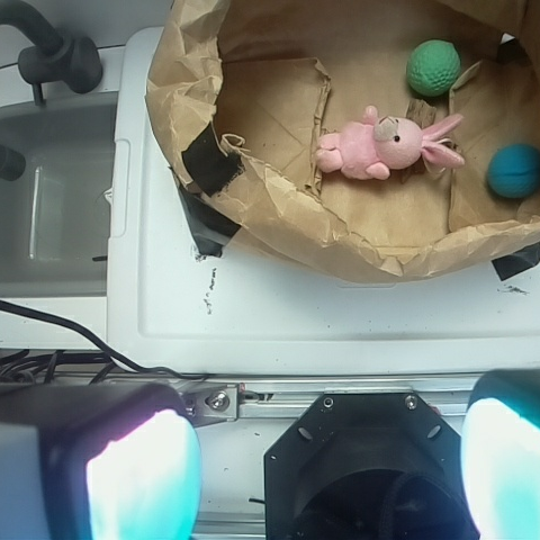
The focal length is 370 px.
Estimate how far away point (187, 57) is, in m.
0.198
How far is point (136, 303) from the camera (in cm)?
28.9
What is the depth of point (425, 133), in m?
0.266
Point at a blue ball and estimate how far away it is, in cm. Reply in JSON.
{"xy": [516, 171], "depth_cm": 26.8}
